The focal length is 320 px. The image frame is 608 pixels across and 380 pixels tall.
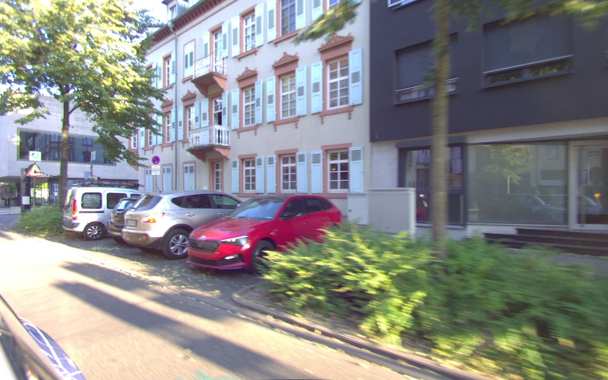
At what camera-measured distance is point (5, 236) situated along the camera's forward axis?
39.1 ft

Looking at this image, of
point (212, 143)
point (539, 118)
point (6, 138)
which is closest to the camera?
point (539, 118)

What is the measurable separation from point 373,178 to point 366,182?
0.31m

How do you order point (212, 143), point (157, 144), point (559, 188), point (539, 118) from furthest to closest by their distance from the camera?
point (157, 144) > point (212, 143) > point (559, 188) > point (539, 118)

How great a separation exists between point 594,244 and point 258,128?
39.0 feet

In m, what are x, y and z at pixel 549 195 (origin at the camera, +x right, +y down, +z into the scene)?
(6.77, 0.18, 8.56)

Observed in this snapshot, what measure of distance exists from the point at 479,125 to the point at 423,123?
1525 millimetres

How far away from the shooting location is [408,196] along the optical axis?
7.47m

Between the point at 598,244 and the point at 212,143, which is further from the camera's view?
the point at 212,143

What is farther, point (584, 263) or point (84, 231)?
point (84, 231)

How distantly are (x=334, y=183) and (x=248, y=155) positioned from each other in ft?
15.8

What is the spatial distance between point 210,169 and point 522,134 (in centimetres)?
1361

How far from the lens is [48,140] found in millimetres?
43823

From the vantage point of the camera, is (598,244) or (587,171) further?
(587,171)

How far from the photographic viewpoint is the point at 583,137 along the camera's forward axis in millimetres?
8119

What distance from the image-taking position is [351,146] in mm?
11328

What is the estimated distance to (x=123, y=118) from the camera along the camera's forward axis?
13.9 metres

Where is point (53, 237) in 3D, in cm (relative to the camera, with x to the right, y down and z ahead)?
(-893, 170, 1146)

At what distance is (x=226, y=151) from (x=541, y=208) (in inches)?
496

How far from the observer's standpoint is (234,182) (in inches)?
608

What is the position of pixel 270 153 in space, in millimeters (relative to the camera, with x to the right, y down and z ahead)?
(-1245, -1530, 13891)

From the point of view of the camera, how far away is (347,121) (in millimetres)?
11472

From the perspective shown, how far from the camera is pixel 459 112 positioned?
29.0 feet
